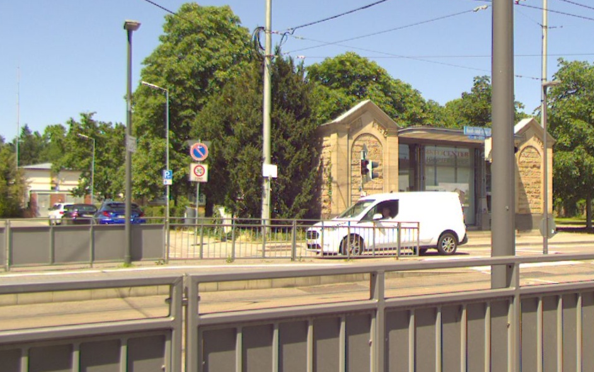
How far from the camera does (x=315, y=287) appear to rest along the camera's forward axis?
10817 millimetres

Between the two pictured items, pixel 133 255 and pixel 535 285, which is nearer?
pixel 535 285

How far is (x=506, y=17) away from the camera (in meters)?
2.82

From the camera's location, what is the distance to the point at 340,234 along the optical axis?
55.4ft

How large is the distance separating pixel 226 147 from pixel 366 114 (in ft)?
18.7

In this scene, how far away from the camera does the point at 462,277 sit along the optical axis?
38.9ft

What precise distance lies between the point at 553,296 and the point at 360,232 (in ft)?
20.5

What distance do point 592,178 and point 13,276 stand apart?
99.1 ft

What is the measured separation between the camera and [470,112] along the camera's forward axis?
4116 cm

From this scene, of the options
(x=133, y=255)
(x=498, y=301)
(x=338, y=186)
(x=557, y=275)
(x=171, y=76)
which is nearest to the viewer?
(x=498, y=301)

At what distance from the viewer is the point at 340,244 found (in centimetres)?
1689

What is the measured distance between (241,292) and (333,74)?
37.1 m

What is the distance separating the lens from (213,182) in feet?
84.4

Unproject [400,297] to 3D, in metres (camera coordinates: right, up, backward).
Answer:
(1.61, -1.66, -9.45)

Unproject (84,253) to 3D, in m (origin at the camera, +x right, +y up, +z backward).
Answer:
(-4.10, -1.26, -12.61)

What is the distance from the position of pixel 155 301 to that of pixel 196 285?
1.19 m

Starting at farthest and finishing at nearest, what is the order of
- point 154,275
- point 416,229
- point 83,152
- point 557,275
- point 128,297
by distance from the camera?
point 83,152
point 416,229
point 557,275
point 154,275
point 128,297

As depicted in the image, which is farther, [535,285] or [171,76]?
[171,76]

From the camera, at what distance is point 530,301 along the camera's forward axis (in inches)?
350

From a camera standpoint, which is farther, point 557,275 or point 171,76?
point 171,76

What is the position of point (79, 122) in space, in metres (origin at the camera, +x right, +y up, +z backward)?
(-20.42, 5.77, -61.61)

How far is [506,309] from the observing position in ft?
28.9

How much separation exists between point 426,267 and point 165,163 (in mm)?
26226
